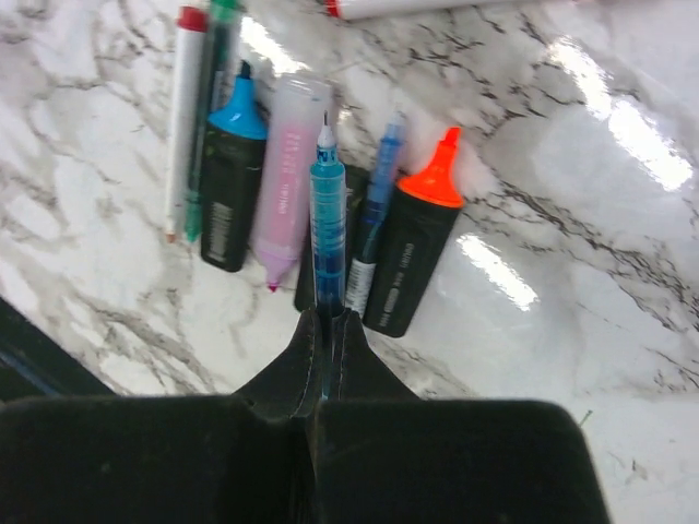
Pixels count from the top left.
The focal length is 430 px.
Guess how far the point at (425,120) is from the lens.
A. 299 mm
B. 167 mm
B. 167 mm
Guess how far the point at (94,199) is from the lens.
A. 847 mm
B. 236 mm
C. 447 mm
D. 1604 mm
B. 236 mm
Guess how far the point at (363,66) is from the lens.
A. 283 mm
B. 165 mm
B. 165 mm
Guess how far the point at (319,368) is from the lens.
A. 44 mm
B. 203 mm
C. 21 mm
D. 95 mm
D. 95 mm
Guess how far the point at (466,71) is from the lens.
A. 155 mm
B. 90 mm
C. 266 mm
A. 155 mm
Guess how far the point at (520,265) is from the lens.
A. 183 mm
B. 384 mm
A. 183 mm
